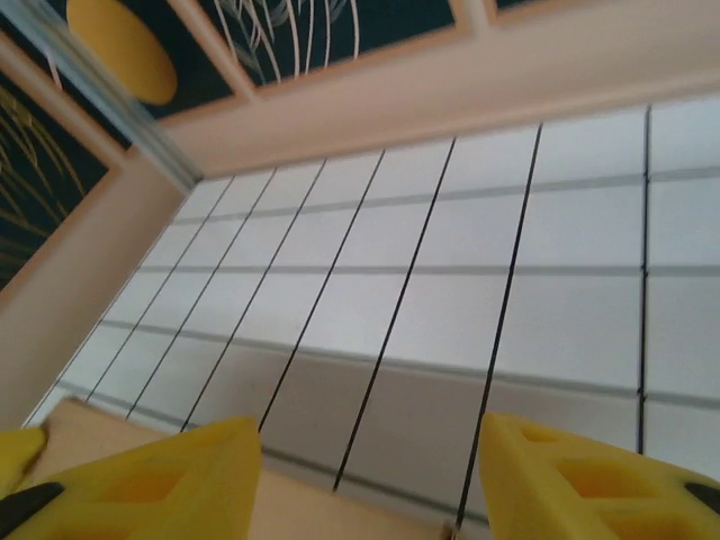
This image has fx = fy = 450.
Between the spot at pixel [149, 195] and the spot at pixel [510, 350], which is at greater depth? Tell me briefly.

The spot at pixel [149, 195] lies farther out.

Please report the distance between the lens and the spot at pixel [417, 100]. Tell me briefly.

Approximately 559 mm.

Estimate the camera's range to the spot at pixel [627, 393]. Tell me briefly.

Its depth is about 290 mm.

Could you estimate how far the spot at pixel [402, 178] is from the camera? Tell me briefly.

543 mm, roughly.

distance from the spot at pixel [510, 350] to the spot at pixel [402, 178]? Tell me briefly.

About 273 mm.

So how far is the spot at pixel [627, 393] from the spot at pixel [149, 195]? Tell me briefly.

It comes to 796 mm.

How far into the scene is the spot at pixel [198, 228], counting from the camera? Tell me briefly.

Depth: 710 mm.

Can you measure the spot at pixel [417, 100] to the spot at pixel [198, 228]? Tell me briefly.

Approximately 392 mm.

